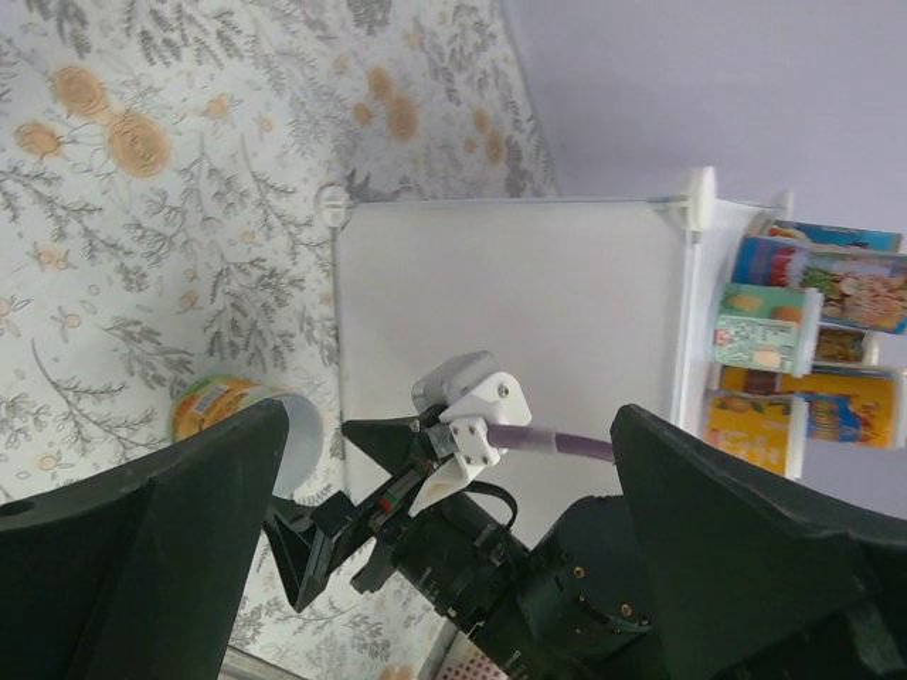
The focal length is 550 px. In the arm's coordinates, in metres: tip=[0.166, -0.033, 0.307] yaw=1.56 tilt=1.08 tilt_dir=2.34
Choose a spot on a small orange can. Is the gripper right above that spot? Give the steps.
Small orange can: pixel (216, 397)
Where the gripper would land: (49, 314)
Error right in the picture ≈ 0.081 m
Error up in the picture ≈ -0.064 m
Picture right, in the arm's axes = (cos(yaw), sin(yaw)) = (cos(1.56), sin(1.56)) = (0.011, 1.000)
Picture up, in the arm's axes = (-sin(yaw), cos(yaw)) = (-1.000, 0.011)
Move = error right * picture right + error up * picture up = 0.081 * (0.011, 1.000) + (-0.064) * (-1.000, 0.011) = (0.065, 0.080) m
New position = tip + move = (0.166, -0.033) + (0.065, 0.080) = (0.231, 0.047) m
Distance to move = sqrt(0.065^2 + 0.080^2) = 0.103 m
Lined up (within 0.02 m)? 0.103 >= 0.02, so no
